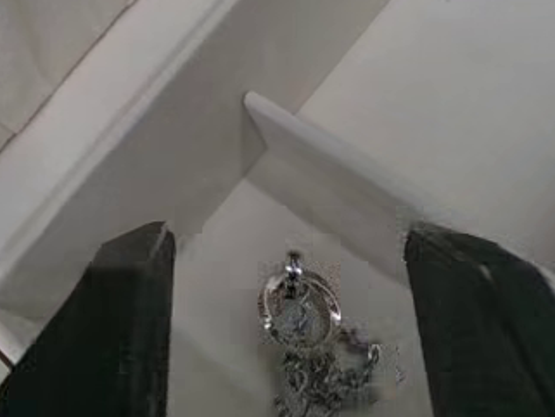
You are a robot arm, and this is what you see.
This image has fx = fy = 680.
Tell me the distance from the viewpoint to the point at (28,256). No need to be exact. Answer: 13 centimetres or so.
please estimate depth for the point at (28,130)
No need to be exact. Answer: 14 centimetres or so.
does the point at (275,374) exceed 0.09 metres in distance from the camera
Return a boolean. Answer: True
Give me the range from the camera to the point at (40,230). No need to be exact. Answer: That's 13 centimetres.
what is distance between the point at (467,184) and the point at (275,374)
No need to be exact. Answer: approx 6 centimetres
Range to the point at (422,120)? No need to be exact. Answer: 17 centimetres from the camera.
